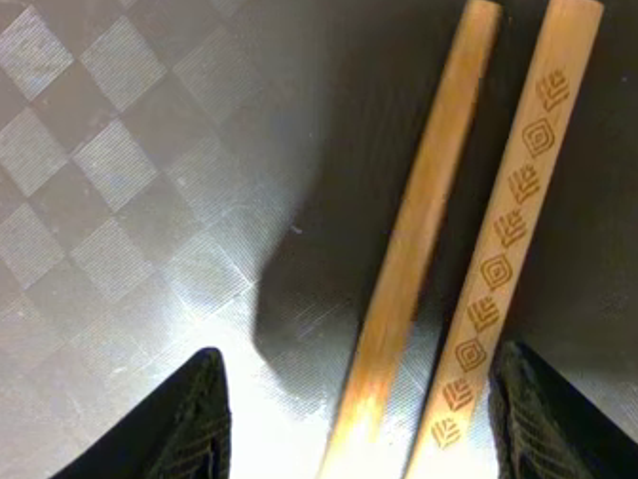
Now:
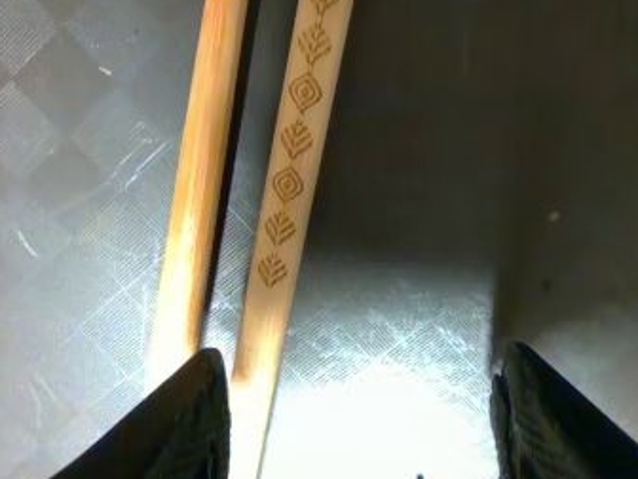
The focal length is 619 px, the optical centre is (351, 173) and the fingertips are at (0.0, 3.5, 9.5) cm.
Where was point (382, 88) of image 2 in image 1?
[569, 274]
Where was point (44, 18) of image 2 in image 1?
[244, 179]
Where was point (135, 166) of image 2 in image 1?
[313, 318]
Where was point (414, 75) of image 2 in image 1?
[602, 265]
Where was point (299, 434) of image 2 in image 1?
out of view
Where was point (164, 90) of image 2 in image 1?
[350, 250]
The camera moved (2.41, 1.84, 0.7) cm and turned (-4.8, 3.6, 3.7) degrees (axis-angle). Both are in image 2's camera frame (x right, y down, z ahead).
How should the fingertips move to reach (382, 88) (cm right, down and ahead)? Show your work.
In image 1: (569, 274)
Lens distortion: small
With the camera's turn undone = (569, 274) rotated by (4.8, -3.6, -3.7) degrees = (529, 207)
Shift in x = 529 - 382 = 147 px
Pixels from centre = 529 - 351 = 178 px
Depth = (focal length × move right - pixels from centre × move ahead) / shift = (619 × 2.41 - 178 × 0.7) / 147 = (1491.79 - 124.6) / 147 = 1367.19 / 147 = 9.3 cm
Right of the camera = (x - centre x) × depth / focal length = (382 - 351) × 9.3 / 619 = 0.5 cm
Down from the camera = (y - centre y) × depth / focal length = (88 - 173) × 9.3 / 619 = -1.3 cm
Offset = (right, down, depth) - fingertips = (0.5, -1.3, 9.3) - (0.0, 3.5, 9.5) = (0.5, -4.8, -0.2) cm
Would the fingertips close on that exact spot? no
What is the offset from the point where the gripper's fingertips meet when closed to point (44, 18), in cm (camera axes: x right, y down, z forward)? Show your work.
In image 1: (244, 179)
Lens distortion: small
With the camera's turn undone = (244, 179) rotated by (4.8, -3.6, -3.7) degrees = (202, 135)
Shift in x = 202 - 44 = 158 px
Pixels from centre = 202 - 351 = -149 px
Depth = (focal length × move right - pixels from centre × move ahead) / shift = (619 × 2.41 - (-149) × 0.7) / 158 = (1491.79 - (-104.3)) / 158 = 1596.09 / 158 = 10.1 cm
Right of the camera = (x - centre x) × depth / focal length = (44 - 351) × 10.1 / 619 = -5.0 cm
Down from the camera = (y - centre y) × depth / focal length = (18 - 173) × 10.1 / 619 = -2.5 cm
Offset = (right, down, depth) - fingertips = (-5.0, -2.5, 10.1) - (0.0, 3.5, 9.5) = (-5.0, -6.0, 0.6) cm
Would the fingertips close on that exact spot? no
